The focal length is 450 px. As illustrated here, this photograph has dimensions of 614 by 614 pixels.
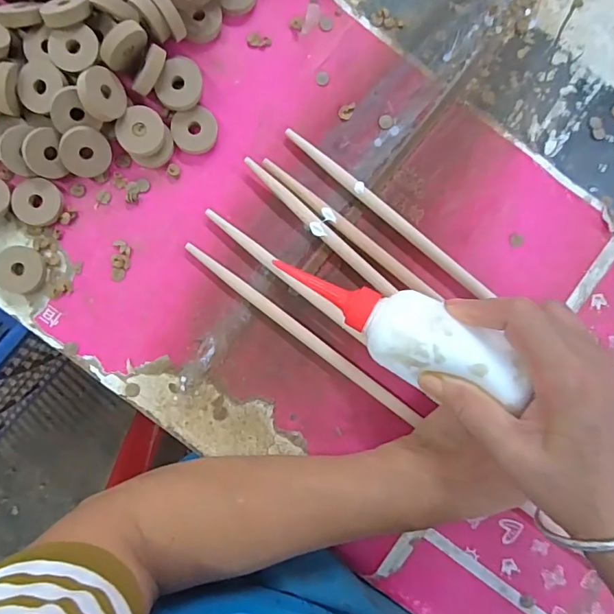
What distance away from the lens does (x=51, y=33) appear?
29.2cm

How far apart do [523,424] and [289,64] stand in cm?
30.0

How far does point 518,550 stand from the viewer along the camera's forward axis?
399 mm

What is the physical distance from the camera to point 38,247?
31.8 cm

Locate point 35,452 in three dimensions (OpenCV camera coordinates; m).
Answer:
(-0.595, 0.317, 0.946)

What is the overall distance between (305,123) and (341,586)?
35.1 centimetres

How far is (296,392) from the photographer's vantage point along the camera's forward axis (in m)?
0.36

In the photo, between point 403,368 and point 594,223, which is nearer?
point 403,368

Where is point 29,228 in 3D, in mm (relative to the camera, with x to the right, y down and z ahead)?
(-210, -60, 319)

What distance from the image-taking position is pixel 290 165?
1.167ft

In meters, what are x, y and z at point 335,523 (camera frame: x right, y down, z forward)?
(0.017, 0.144, 0.317)

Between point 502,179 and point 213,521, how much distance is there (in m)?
0.34

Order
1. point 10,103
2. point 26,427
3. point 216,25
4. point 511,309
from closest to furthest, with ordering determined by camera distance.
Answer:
point 511,309, point 10,103, point 216,25, point 26,427

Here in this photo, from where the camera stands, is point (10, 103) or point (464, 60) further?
point (464, 60)

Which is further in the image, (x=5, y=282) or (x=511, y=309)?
(x=5, y=282)

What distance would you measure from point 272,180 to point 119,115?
0.12m

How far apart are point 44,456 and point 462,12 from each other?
1.07 m

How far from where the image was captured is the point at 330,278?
36.6cm

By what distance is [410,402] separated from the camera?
1.216 feet

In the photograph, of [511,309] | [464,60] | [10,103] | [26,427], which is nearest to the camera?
[511,309]

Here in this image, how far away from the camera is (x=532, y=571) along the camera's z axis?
401mm

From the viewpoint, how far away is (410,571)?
380 mm

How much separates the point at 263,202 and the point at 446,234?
150 millimetres
